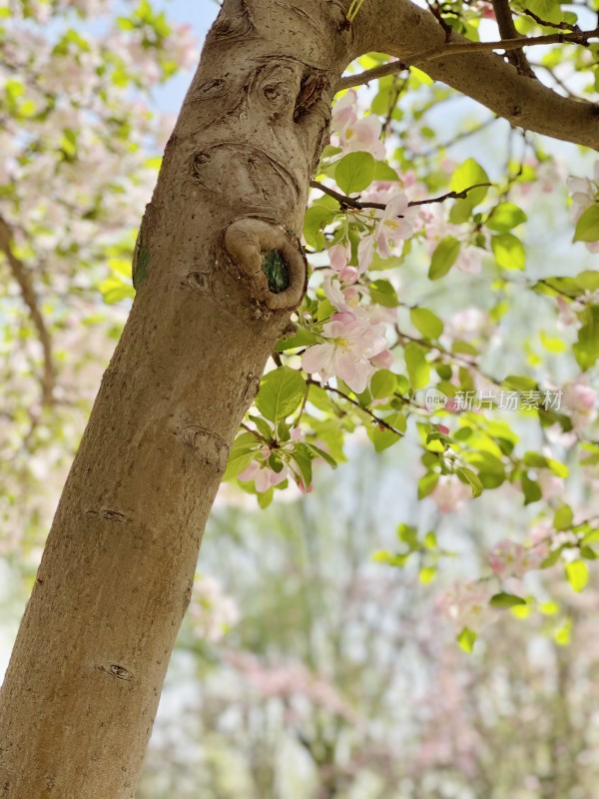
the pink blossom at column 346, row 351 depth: 0.68 metres.
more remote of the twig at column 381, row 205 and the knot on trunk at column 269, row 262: The twig.
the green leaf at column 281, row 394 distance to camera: 0.67 metres.
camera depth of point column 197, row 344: 0.55 metres.
